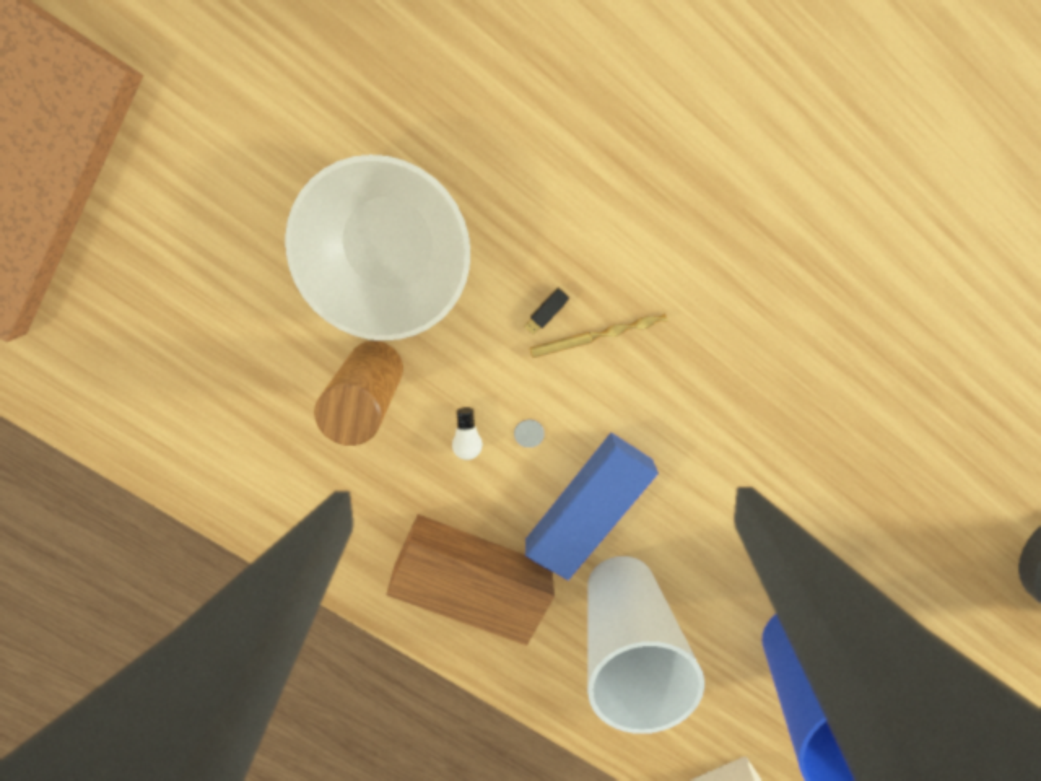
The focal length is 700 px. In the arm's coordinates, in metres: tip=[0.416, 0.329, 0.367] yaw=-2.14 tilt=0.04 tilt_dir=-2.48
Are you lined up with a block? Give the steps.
Block: pixel (591, 506)
Where the gripper would land: (521, 260)
Offset right in the picture ≈ 0.043 m
Offset up in the picture ≈ -0.159 m
Picture right, in the arm's axes = (cos(yaw), sin(yaw)) = (cos(-2.14), sin(-2.14)) = (-0.539, -0.842)
Picture up, in the arm's axes = (-sin(yaw), cos(yaw)) = (0.842, -0.539)
Move = offset right × picture right + offset up × picture up = 0.043 × (-0.539, -0.842) + (-0.159) × (0.842, -0.539) = (-0.157, 0.049) m
Goal = tip + move = (0.416, 0.329) + (-0.157, 0.049) = (0.259, 0.378) m
Distance to move = √((-0.157)² + 0.049²) = 0.164 m
Lined up (within 0.02 m)? 0.164 ≥ 0.02, so no
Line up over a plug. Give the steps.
Plug: pixel (547, 309)
Where the gripper would land: (521, 260)
Offset right in the picture ≈ 0.015 m
Offset up in the picture ≈ -0.029 m
Picture right, in the arm's axes = (cos(yaw), sin(yaw)) = (cos(-2.14), sin(-2.14)) = (-0.539, -0.842)
Picture up, in the arm's axes = (-sin(yaw), cos(yaw)) = (0.842, -0.539)
Move = offset right × picture right + offset up × picture up = 0.015 × (-0.539, -0.842) + (-0.029) × (0.842, -0.539) = (-0.033, 0.003) m
Goal = tip + move = (0.416, 0.329) + (-0.033, 0.003) = (0.383, 0.332) m
Distance to move = √((-0.033)² + 0.003²) = 0.033 m
Lined up to begin with (within 0.02 m)? 0.033 ≥ 0.02, so no
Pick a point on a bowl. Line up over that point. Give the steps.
Bowl: pixel (378, 248)
Where the gripper would land: (521, 260)
Offset right in the picture ≈ -0.086 m
Offset up in the picture ≈ 0.009 m
Picture right, in the arm's axes = (cos(yaw), sin(yaw)) = (cos(-2.14), sin(-2.14)) = (-0.539, -0.842)
Picture up, in the arm's axes = (-sin(yaw), cos(yaw)) = (0.842, -0.539)
Move = offset right × picture right + offset up × picture up = -0.086 × (-0.539, -0.842) + 0.009 × (0.842, -0.539) = (0.054, 0.068) m
Goal = tip + move = (0.416, 0.329) + (0.054, 0.068) = (0.470, 0.397) m
Distance to move = √(0.054² + 0.068²) = 0.087 m
Lined up to begin with (within 0.02 m)? 0.087 ≥ 0.02, so no
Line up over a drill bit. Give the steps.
Drill bit: pixel (592, 335)
Where the gripper would land: (521, 260)
Offset right in the picture ≈ 0.044 m
Offset up in the picture ≈ -0.048 m
Picture right, in the arm's axes = (cos(yaw), sin(yaw)) = (cos(-2.14), sin(-2.14)) = (-0.539, -0.842)
Picture up, in the arm's axes = (-sin(yaw), cos(yaw)) = (0.842, -0.539)
Move = offset right × picture right + offset up × picture up = 0.044 × (-0.539, -0.842) + (-0.048) × (0.842, -0.539) = (-0.064, -0.011) m
Goal = tip + move = (0.416, 0.329) + (-0.064, -0.011) = (0.352, 0.318) m
Distance to move = √((-0.064)² + (-0.011)²) = 0.065 m
Lined up to begin with (within 0.02 m)? 0.065 ≥ 0.02, so no
